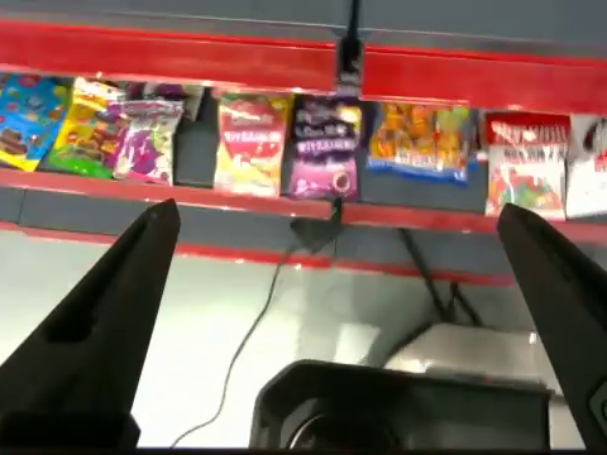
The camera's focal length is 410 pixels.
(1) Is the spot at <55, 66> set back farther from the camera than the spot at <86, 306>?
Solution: Yes
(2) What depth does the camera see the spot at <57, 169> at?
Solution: 0.724 meters
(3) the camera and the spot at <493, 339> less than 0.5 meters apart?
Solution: No
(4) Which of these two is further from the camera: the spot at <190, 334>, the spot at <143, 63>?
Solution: The spot at <190, 334>
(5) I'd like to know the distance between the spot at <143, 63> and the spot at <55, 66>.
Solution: 0.073 meters
